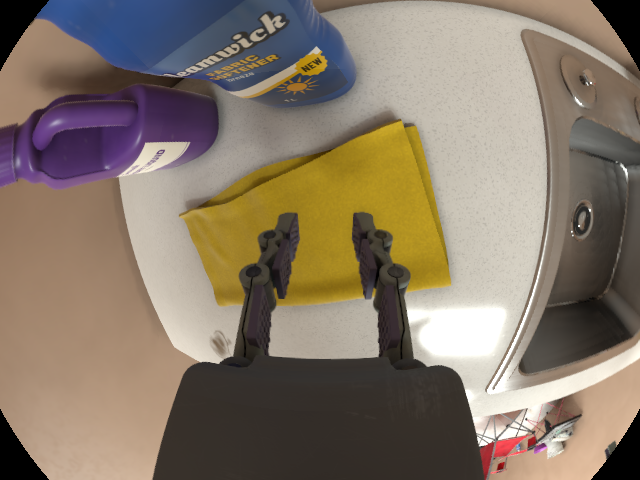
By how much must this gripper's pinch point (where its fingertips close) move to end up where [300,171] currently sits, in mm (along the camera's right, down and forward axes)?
(-23, -67, 66)

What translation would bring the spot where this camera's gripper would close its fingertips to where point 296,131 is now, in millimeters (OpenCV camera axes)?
(-28, -112, 65)

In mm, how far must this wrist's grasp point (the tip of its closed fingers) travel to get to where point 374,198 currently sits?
80

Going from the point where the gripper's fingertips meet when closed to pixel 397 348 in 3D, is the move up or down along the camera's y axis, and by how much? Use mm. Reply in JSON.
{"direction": "down", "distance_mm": 39}

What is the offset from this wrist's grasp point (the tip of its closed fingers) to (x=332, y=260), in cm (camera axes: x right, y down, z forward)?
(1.0, 2.1, 8.6)

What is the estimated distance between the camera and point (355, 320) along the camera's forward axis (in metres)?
0.25

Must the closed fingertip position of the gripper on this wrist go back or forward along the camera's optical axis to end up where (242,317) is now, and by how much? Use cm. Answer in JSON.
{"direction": "back", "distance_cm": 5.7}

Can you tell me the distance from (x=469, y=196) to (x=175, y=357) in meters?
0.87

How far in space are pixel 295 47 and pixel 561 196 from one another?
276 millimetres

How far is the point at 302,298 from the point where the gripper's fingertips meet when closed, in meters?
0.13

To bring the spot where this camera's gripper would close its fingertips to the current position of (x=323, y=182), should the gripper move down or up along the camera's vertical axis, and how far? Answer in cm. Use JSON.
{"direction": "up", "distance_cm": 5.5}

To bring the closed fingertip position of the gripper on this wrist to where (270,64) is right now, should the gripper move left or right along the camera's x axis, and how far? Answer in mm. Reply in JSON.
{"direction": "left", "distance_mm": 34}

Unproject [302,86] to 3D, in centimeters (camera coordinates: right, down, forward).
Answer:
(-1.3, -11.6, 13.7)

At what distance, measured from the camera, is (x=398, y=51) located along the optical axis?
14.4 centimetres

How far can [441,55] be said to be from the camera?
131 mm

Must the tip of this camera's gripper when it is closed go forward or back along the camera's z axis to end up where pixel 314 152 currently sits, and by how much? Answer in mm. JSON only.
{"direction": "forward", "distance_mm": 66}

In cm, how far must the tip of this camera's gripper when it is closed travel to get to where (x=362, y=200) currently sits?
7.7

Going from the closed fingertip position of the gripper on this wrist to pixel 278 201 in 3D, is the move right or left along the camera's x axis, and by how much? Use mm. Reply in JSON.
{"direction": "left", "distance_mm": 47}

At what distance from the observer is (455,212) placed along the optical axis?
0.18 metres

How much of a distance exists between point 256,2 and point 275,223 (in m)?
0.20
